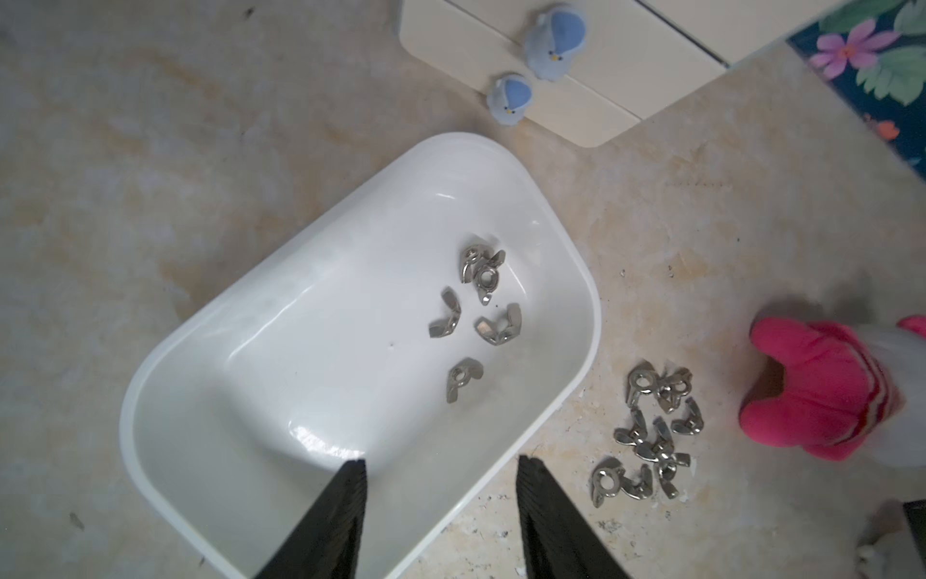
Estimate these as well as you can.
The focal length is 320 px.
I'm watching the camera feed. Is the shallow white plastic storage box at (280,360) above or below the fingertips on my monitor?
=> above
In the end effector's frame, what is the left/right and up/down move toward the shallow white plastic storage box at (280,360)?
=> 11.3 cm left, then 4.7 cm down
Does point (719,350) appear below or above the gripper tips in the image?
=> above
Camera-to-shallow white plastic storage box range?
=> 21.4 cm
